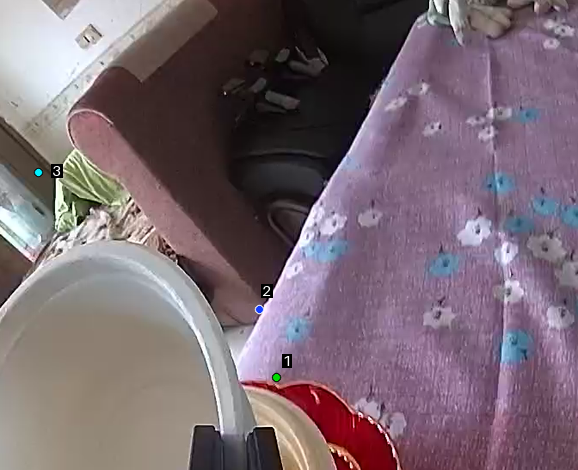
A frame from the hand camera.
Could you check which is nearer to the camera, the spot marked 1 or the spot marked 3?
The spot marked 1
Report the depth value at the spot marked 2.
~1.662m
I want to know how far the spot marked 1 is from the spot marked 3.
~3.273m
